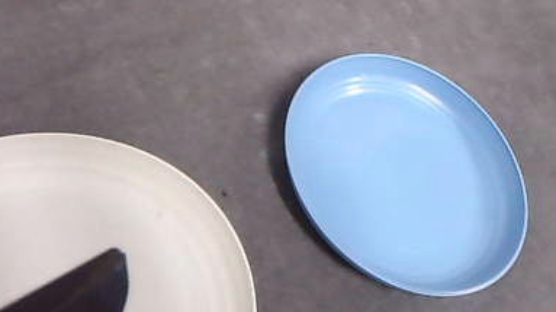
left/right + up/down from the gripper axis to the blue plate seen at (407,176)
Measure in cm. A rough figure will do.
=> The in-plane displacement from the gripper axis to the blue plate seen at (407,176) amounts to 2 centimetres to the right and 15 centimetres down.
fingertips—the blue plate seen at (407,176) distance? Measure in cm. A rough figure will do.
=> Close to 38 centimetres.
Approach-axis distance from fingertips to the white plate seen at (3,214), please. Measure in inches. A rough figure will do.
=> The white plate seen at (3,214) is 8 inches ahead.
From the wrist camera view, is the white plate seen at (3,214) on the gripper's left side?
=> yep
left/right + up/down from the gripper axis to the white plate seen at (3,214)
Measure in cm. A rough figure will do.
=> The alignment correction needed for the white plate seen at (3,214) in the end effector's frame is 20 centimetres to the left and 11 centimetres down.
